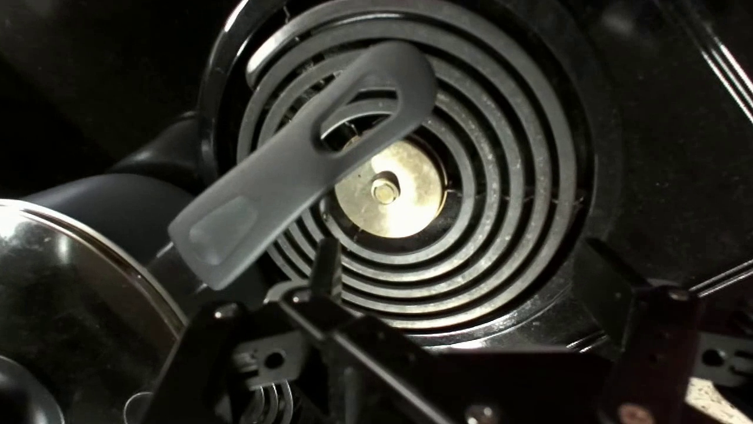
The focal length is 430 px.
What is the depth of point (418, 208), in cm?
23.3
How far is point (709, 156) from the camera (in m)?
0.198
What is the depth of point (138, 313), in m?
0.202
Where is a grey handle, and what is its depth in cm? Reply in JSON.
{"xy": [226, 227], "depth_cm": 17.7}
